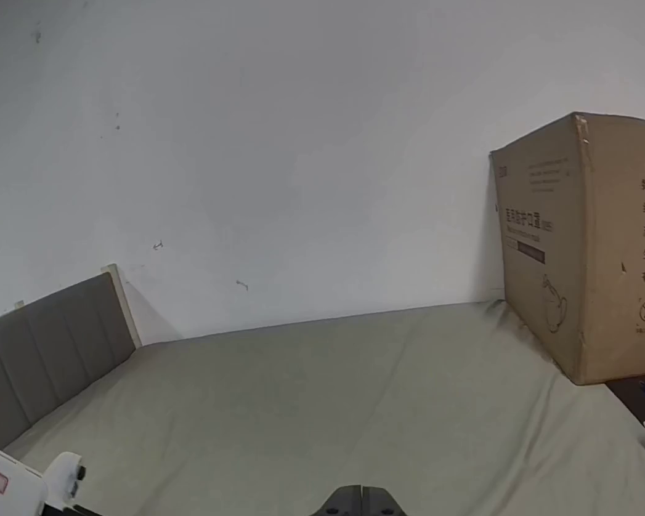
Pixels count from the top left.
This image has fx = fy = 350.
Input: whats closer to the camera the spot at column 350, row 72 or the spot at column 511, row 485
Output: That's the spot at column 511, row 485.
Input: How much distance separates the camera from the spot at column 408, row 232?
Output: I'd say 113.7 centimeters.
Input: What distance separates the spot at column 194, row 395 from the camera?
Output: I'd say 79.1 centimeters.
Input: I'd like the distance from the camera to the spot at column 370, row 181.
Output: About 113.7 centimeters from the camera.
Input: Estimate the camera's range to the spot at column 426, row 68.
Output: 103.5 centimeters.
